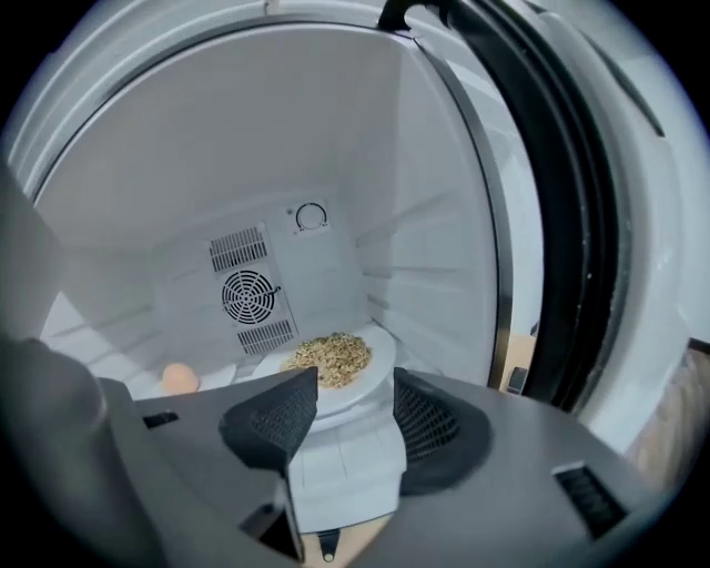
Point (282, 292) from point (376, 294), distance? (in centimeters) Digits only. 14.0
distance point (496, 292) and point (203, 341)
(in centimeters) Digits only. 36.6
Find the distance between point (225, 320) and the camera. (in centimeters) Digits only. 22.3
